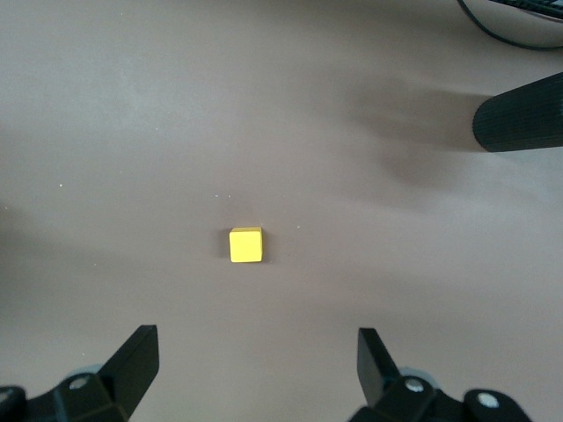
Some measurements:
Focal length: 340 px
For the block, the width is 54 millimeters.
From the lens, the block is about 550 millimeters away.
